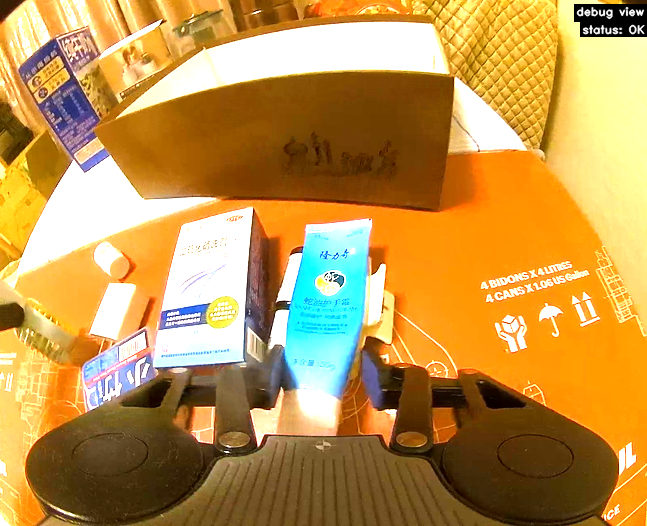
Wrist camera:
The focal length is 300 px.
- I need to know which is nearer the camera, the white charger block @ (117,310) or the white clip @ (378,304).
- the white clip
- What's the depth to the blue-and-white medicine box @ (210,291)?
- 7.2 inches
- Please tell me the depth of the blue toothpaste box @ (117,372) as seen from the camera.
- 6.7 inches
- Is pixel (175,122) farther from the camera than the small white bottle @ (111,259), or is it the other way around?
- the small white bottle @ (111,259)
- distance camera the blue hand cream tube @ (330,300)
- 6.6 inches
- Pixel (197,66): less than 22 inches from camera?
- yep
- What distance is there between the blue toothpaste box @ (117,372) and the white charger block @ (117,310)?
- 2.4 inches
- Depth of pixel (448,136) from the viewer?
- 6.8 inches
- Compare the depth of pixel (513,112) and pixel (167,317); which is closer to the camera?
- pixel (167,317)
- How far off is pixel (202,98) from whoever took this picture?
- 7.2 inches
